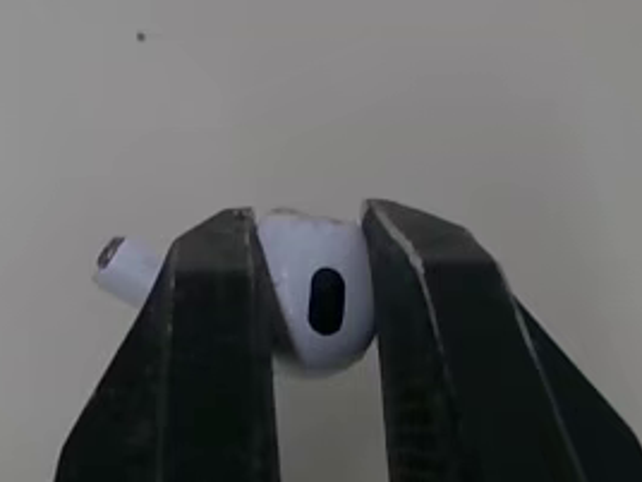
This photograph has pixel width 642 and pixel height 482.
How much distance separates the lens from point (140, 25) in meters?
0.134

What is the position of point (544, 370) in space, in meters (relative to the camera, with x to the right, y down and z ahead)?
(0.017, 0.010, 0.073)

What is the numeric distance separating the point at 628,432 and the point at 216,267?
35 mm

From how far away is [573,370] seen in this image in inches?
2.93

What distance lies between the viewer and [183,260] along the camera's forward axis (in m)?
0.082

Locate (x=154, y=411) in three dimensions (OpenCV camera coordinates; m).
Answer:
(-0.012, 0.012, 0.069)

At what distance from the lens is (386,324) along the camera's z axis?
0.088 metres

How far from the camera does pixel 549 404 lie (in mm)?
71

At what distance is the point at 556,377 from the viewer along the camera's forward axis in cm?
7.3

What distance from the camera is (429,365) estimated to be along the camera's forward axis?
0.245 ft

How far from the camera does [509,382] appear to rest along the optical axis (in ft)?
0.233

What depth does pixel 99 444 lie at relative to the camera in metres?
0.067

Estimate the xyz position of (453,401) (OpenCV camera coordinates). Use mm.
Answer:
(9, 11, 69)
